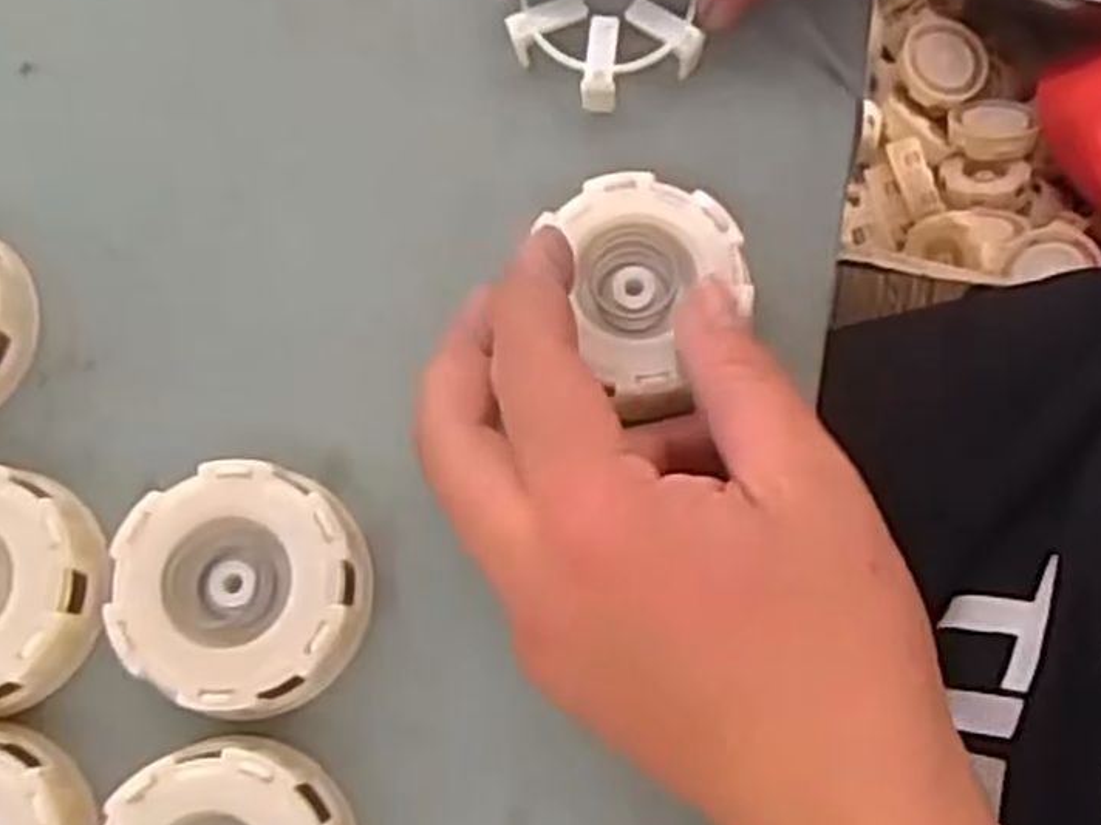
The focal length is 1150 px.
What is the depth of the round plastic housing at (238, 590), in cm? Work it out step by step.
Edges: (107, 592), (374, 592)
Real size ≈ 6.7 cm
Size in the image = 374 − 107 = 267 px
Depth = focal length × real size ÷ size in the image = 1150 × 6.7 ÷ 267 = 28.9 cm
